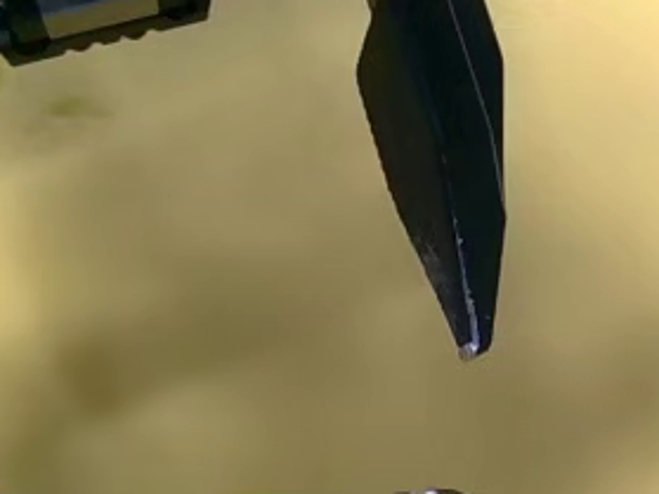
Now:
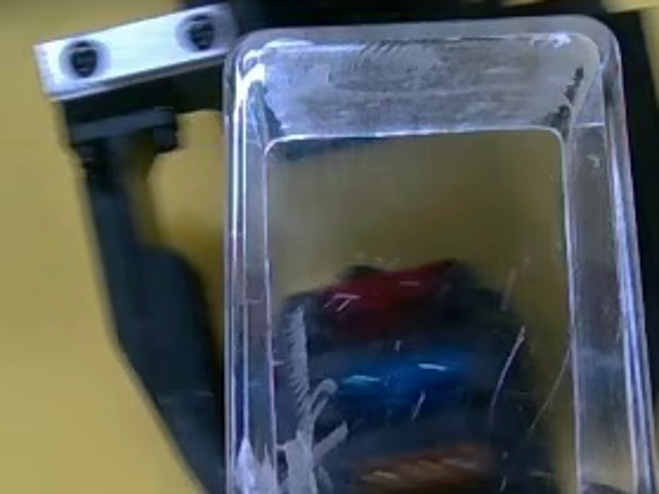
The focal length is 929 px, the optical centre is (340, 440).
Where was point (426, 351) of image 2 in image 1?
moved
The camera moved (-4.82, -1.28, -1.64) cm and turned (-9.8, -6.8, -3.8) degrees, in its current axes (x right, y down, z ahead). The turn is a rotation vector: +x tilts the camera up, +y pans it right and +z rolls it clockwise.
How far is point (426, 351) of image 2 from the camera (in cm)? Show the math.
Match in image 1: it moved, so can't triangulate
Estimated depth ≈ 11.6 cm
